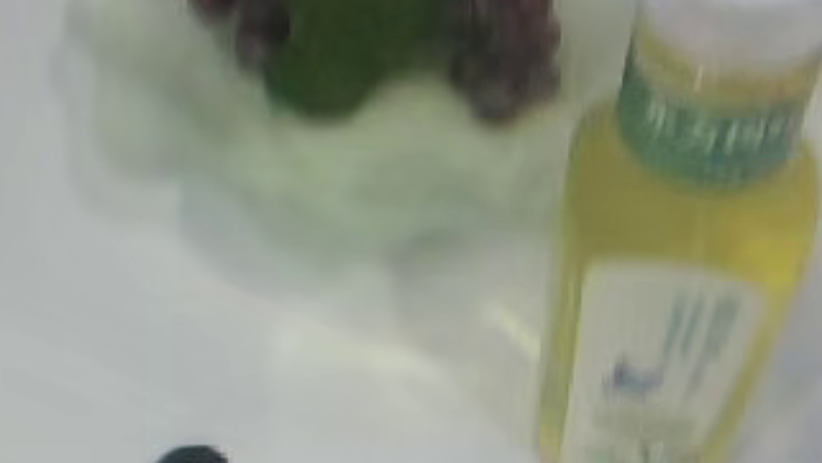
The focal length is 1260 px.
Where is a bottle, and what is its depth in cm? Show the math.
Position in the image: (690, 203)
Opposite edges: (570, 173), (819, 206)
Apparent span = sqrt((819 - 570)^2 + (206 - 173)^2) = 251 px
Real span ≈ 5.7 cm
Depth = focal length * real span / apparent span = 1260 * 5.7 / 251 = 28.6 cm
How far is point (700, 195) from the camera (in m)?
0.274
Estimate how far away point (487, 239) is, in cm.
44.3
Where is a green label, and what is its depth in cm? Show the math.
Position in the image: (695, 139)
Opposite edges: (619, 108), (791, 146)
Apparent span = sqrt((791 - 619)^2 + (146 - 108)^2) = 176 px
Real span ≈ 3.8 cm
Depth = focal length * real span / apparent span = 1260 * 3.8 / 176 = 27.2 cm
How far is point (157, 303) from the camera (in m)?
0.420
